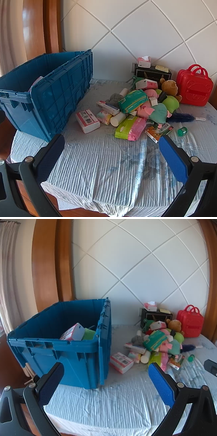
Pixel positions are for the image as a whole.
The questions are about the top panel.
**Question:** How wide is the pink tissue pack at (87, 121), for grasping purposes? Roughly is fine.
**Answer:** roughly 3 in

**Question:** I'm trying to figure out if the red toy suitcase at (194, 87) or the pink tissue pack at (87, 121) is closer to the camera. Which?
**Answer:** the pink tissue pack

